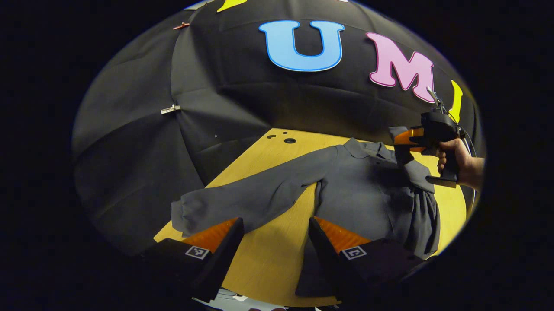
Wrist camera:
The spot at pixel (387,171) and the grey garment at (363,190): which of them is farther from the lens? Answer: The spot at pixel (387,171)
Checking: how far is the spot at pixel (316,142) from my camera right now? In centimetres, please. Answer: 57 cm
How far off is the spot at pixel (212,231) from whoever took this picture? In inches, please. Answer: 4 in
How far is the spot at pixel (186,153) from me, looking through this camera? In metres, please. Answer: 0.61 m
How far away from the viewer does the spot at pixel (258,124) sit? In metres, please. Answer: 0.70 m
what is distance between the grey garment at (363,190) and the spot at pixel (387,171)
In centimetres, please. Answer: 18 cm
